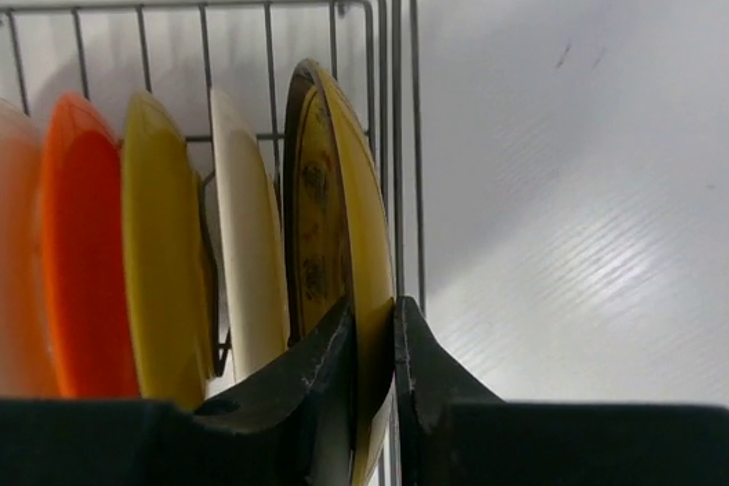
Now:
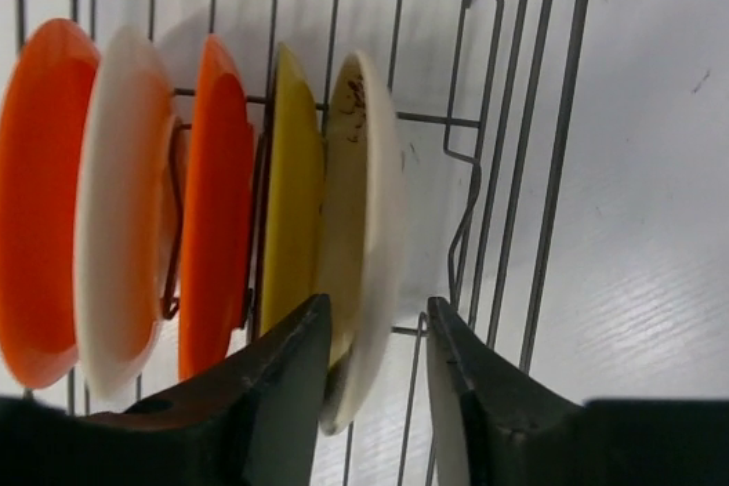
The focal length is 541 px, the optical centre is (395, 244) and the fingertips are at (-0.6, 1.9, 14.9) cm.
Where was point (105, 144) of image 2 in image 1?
out of view
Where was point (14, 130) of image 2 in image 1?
out of view
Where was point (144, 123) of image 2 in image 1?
[10, 190]
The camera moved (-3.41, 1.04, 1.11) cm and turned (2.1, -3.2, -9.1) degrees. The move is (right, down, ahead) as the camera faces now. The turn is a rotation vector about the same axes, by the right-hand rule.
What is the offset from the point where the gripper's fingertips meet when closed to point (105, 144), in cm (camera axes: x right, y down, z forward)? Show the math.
Same point in image 1: out of view, so can't triangulate
Estimated depth ≈ 18.3 cm
Right of the camera = (x − centre x) × depth ÷ focal length = (105 − 395) × 18.3 ÷ 541 = -9.8 cm
Down from the camera = (y − centre y) × depth ÷ focal length = (144 − 244) × 18.3 ÷ 541 = -3.4 cm
From the fingertips = (right, down, depth) − fingertips = (-9.8, -3.4, 18.3) − (-0.6, 1.9, 14.9) = (-9.2, -5.3, 3.4) cm
Is that point where the fingertips would close? no
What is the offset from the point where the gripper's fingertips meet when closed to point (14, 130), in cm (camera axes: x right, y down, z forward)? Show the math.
Same point in image 1: out of view, so can't triangulate
Estimated depth ≈ 18.1 cm
Right of the camera ≈ -12.9 cm
Down from the camera ≈ -3.9 cm
From the fingertips = (right, down, depth) − fingertips = (-12.9, -3.9, 18.1) − (-0.6, 1.9, 14.9) = (-12.3, -5.8, 3.2) cm
Is that point where the fingertips would close? no
